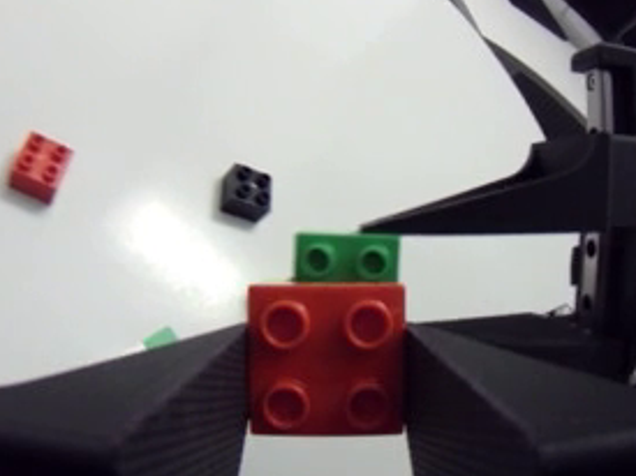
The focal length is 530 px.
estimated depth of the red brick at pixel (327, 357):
10 centimetres
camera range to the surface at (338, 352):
10 centimetres
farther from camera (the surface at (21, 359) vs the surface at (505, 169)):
The surface at (505, 169)
